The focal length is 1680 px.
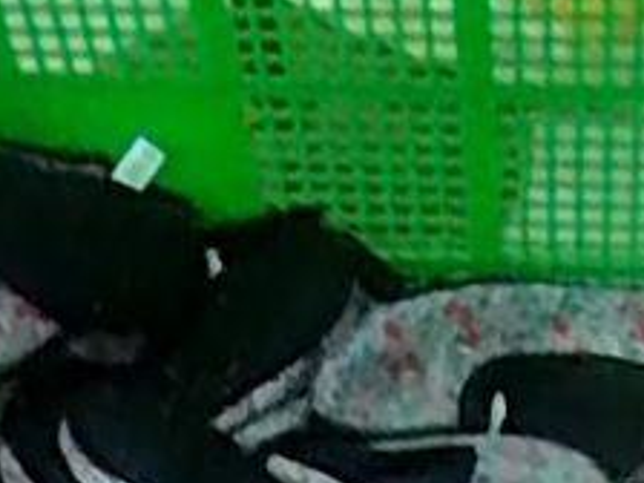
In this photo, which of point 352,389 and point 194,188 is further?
point 194,188

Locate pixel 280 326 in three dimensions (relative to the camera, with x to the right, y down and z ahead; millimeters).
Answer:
(-29, 59, 1182)

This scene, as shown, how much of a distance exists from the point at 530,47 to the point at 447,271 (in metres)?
0.182

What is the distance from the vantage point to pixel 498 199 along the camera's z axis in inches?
46.42

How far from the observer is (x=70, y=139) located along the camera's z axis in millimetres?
1216

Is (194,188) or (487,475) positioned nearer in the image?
(487,475)

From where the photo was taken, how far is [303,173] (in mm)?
1192

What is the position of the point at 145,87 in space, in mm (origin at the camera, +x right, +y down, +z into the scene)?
(-122, -106, 1175)

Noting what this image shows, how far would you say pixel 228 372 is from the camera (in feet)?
3.903

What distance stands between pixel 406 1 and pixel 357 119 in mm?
100

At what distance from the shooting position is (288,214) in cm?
116.8

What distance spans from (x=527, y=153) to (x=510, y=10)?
0.350ft

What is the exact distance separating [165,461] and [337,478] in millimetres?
115

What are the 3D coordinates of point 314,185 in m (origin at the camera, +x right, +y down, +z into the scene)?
(-0.005, -0.040, 1.195)

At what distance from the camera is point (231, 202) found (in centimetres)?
122.4

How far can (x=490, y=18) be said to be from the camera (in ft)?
3.617

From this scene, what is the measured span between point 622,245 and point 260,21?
0.296 metres

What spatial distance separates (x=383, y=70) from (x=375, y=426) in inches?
9.51

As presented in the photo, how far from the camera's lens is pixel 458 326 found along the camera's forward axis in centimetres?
111.5

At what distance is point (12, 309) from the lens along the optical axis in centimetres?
112.1

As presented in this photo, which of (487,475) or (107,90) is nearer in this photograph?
(487,475)
